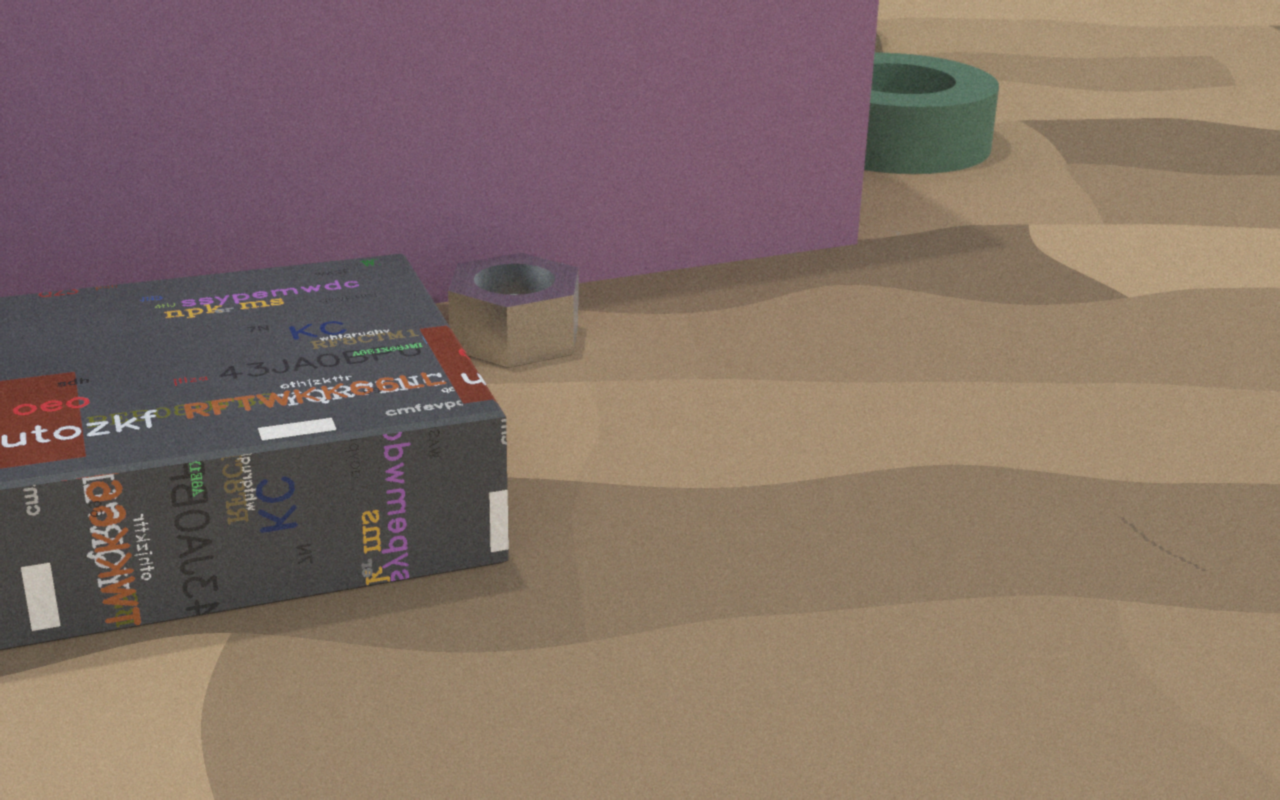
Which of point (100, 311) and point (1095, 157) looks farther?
point (1095, 157)

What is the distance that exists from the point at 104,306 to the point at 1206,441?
0.204m

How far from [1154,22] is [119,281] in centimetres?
42.7

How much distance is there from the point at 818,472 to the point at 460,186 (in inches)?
4.22

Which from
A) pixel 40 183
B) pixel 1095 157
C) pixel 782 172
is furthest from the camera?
pixel 1095 157

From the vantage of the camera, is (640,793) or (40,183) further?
(40,183)

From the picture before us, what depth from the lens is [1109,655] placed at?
245 millimetres

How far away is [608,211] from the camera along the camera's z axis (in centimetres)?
36.5

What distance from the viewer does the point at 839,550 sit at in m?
0.270

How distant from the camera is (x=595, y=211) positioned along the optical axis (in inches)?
14.32

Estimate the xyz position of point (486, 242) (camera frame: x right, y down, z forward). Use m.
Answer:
(-0.034, -0.035, 0.356)

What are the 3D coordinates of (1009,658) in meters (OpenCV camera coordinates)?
(0.056, 0.039, 0.244)

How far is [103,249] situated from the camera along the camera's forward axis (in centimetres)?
32.4

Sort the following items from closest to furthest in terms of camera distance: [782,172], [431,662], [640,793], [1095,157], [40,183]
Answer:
[640,793] < [431,662] < [40,183] < [782,172] < [1095,157]

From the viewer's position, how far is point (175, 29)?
311 mm

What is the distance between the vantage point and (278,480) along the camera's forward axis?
0.796ft

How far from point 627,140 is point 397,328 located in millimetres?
101

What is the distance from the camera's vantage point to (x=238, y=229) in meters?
0.333

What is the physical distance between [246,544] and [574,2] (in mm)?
149

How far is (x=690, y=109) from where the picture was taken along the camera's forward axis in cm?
36.2

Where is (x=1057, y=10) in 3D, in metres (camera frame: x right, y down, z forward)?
(0.160, -0.150, 0.622)

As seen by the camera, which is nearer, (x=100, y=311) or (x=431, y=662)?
(x=431, y=662)
